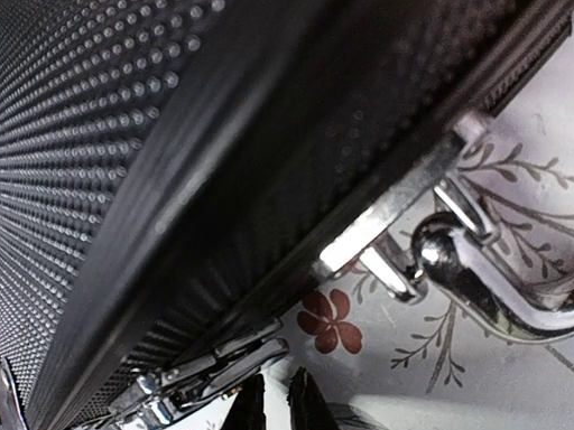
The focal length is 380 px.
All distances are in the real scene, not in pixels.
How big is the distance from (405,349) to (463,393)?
17 millimetres

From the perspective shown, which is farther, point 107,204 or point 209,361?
point 209,361

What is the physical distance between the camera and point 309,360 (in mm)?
95

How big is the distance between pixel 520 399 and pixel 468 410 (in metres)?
0.012

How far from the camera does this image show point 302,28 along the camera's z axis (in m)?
0.035

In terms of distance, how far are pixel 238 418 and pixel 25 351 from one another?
0.164 ft

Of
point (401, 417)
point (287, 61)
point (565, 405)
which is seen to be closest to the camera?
point (287, 61)

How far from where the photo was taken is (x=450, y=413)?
0.074m

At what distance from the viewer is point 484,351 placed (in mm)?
69

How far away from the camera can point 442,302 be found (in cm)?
7.5

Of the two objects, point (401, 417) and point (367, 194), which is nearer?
point (367, 194)

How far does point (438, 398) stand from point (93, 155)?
3.34 inches

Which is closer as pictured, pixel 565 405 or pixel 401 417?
pixel 565 405

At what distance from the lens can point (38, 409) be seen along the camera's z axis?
0.216 ft

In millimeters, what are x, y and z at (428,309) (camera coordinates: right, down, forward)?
(30, 20, 76)

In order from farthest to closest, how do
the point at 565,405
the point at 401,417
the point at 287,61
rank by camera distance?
the point at 401,417 > the point at 565,405 > the point at 287,61

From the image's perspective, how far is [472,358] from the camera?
0.071m

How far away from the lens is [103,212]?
5.0 cm

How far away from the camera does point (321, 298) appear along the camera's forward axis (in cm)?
9.2

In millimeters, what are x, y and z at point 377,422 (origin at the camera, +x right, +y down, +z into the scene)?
(23, 52, 85)

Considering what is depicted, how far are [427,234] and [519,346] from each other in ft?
0.112

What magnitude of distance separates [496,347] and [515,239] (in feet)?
0.075

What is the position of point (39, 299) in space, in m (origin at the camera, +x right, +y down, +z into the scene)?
(-0.048, 0.017, 0.063)
